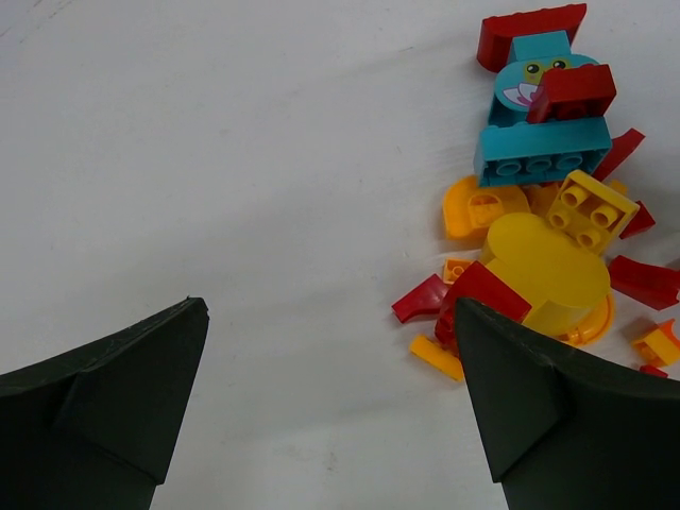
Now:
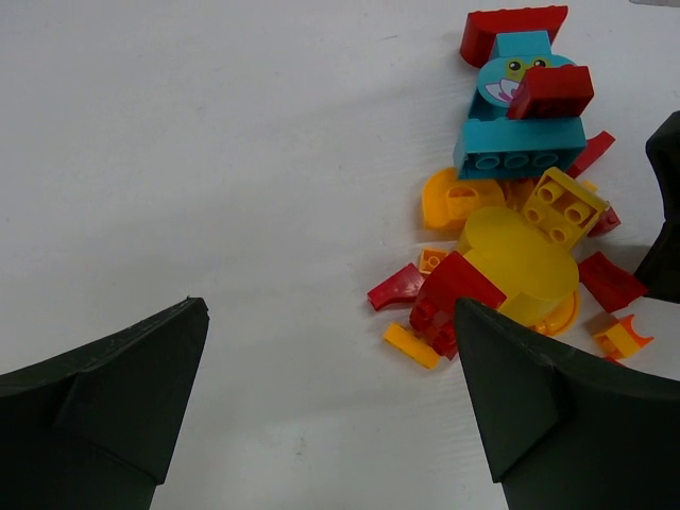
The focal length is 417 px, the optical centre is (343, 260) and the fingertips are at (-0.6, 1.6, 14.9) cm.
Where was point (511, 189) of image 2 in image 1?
[535, 194]
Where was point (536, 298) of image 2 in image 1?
[564, 305]
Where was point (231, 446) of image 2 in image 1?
[257, 457]
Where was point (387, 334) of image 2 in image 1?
[413, 346]
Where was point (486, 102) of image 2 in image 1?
[504, 107]
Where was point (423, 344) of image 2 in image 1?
[450, 356]
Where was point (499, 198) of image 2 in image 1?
[523, 203]
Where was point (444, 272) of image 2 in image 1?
[465, 282]
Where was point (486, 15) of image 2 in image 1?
[501, 20]
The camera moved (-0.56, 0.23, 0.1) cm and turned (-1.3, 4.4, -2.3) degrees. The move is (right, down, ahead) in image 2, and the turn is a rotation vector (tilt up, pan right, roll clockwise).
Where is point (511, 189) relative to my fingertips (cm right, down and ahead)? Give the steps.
Match in image 1: (535, 194)
Lens distortion: small
Corrected for the turn = (535, 194) rotated by (1.3, -4.4, 2.3) degrees = (501, 193)
Disparity in x = 501 - 511 = -10 px
Pixels from centre = 501 - 343 = 158 px
Depth = (focal length × move right - pixels from centre × move ahead) / disparity = (417 × (-0.56) - 158 × 0.1) / (-10) = (-233.52 - 15.8) / (-10) = -249.32 / (-10) = 24.9 cm
Right of the camera = (x - centre x) × depth / focal length = (511 - 343) × 24.9 / 417 = 10.0 cm
Down from the camera = (y - centre y) × depth / focal length = (189 - 260) × 24.9 / 417 = -4.2 cm
From the fingertips = (right, down, depth) - fingertips = (10.0, -4.2, 24.9) - (-0.6, 1.6, 14.9) = (10.6, -5.8, 10.0) cm
Between the fingers? no
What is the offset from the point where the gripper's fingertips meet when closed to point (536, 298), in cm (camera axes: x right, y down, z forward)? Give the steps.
Match in image 1: (564, 305)
Lens distortion: small, but the point shifts too little to triangulate reliably
Depth ≈ 19.8 cm
Right of the camera = (x - centre x) × depth / focal length = (536 - 343) × 19.8 / 417 = 9.2 cm
Down from the camera = (y - centre y) × depth / focal length = (298 - 260) × 19.8 / 417 = 1.8 cm
From the fingertips = (right, down, depth) - fingertips = (9.2, 1.8, 19.8) - (-0.6, 1.6, 14.9) = (9.8, 0.2, 4.9) cm
Between the fingers? no
